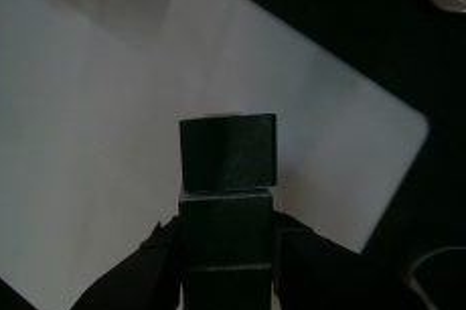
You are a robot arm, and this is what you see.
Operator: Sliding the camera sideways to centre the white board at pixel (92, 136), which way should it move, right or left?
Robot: left
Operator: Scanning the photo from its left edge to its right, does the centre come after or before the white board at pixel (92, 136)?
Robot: after
